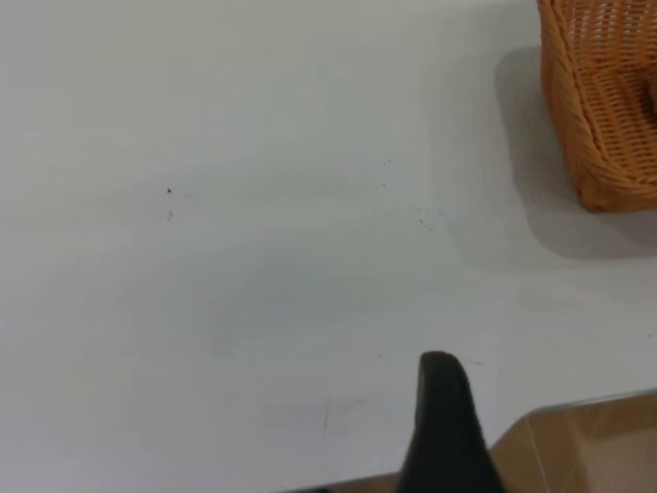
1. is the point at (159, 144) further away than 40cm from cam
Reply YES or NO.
YES
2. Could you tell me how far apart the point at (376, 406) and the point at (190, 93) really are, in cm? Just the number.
29.8
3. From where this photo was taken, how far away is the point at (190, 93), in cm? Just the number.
52.4
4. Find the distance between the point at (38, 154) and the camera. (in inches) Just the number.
19.3
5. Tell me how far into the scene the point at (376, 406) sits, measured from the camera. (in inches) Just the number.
15.9
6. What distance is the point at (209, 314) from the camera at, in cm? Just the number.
43.0
